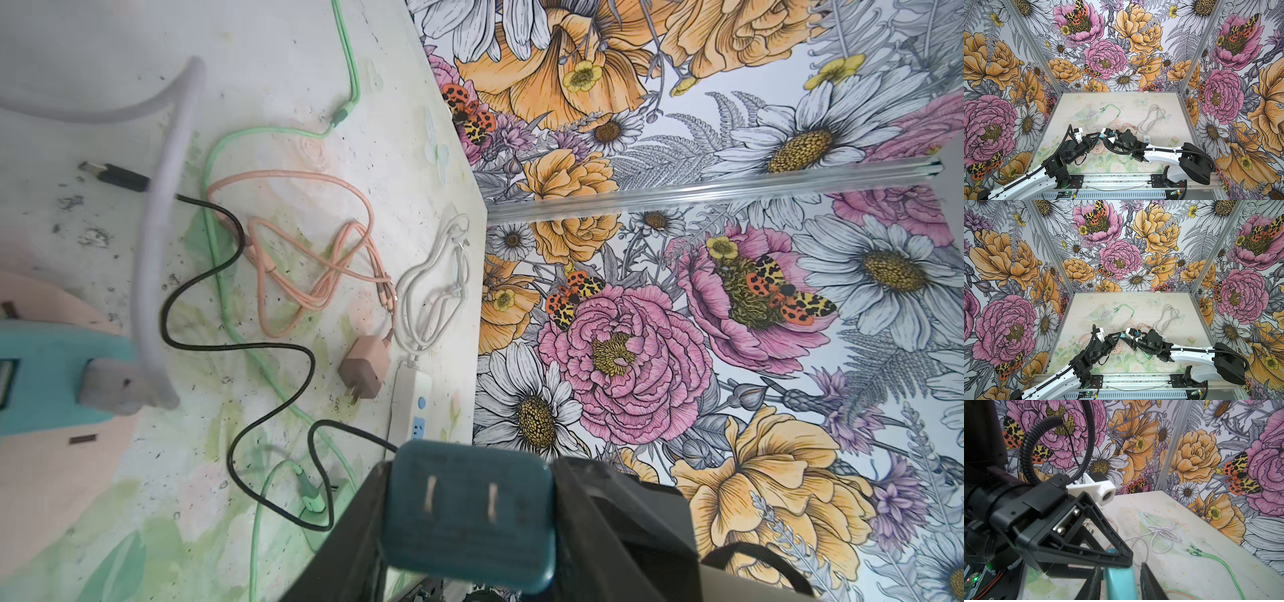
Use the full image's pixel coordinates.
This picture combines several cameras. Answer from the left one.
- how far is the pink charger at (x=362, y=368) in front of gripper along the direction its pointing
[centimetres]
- approximately 19.5 centimetres
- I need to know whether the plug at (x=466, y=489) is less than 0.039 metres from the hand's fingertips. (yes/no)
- yes
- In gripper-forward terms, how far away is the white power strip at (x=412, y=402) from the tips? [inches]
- approximately 9.7 inches
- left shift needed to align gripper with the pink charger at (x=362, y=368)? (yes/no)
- yes
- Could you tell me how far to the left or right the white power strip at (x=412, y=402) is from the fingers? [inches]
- 2.6 inches left
